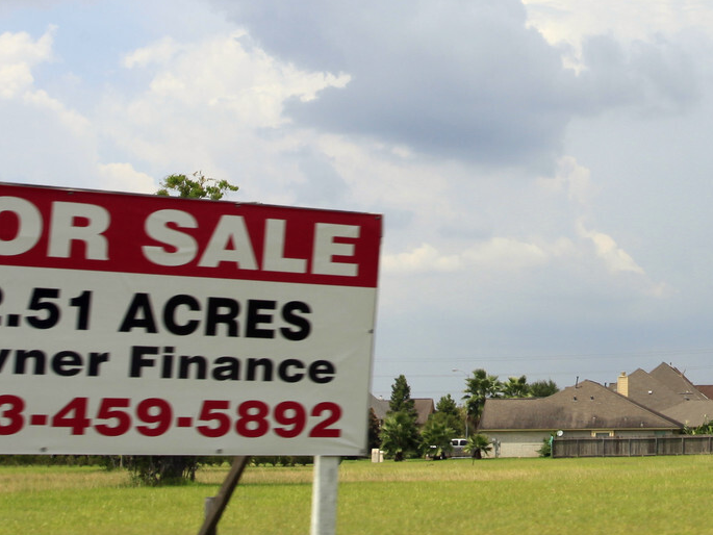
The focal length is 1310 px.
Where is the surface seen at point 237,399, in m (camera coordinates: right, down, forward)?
(-1.08, 1.25, 13.23)

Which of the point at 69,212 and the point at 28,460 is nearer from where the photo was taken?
the point at 69,212

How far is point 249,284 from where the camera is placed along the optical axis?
1335 centimetres

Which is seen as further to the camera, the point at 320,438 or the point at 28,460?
the point at 28,460

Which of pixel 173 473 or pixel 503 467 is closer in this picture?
pixel 173 473

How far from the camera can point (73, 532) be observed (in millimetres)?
22404

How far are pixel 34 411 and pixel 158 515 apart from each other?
13939mm

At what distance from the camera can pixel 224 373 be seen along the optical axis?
43.3ft

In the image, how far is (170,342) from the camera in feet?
43.1

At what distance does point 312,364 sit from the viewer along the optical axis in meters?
13.4

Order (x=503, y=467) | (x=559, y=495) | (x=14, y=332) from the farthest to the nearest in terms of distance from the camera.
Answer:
1. (x=503, y=467)
2. (x=559, y=495)
3. (x=14, y=332)

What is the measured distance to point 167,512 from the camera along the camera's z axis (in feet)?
89.0

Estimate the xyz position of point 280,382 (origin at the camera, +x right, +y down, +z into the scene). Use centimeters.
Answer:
(-69, 110, 1329)

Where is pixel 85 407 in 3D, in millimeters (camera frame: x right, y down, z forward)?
(-2387, 1252, 12904)

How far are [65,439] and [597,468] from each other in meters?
45.0

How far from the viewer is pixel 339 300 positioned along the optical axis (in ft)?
44.2

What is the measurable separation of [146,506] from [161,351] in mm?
17178

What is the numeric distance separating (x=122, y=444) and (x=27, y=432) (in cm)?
82

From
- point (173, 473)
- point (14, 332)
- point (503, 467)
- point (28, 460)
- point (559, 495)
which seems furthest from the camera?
point (28, 460)

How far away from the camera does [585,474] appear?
48.0m

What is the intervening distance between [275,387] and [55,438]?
198 centimetres

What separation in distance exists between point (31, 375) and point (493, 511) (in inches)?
555

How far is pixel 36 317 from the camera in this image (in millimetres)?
12865
